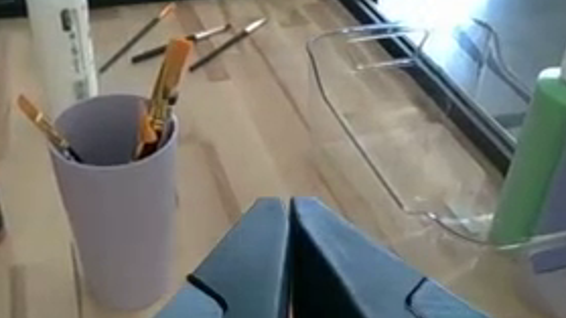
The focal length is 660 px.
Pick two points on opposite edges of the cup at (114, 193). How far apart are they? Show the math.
Actual size ≈ 14.2 cm
Edges: (114, 96), (114, 308)
Size in pixels = 308 - 96 = 212 px
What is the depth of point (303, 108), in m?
0.638
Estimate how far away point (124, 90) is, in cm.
66.2
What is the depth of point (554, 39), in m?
2.486
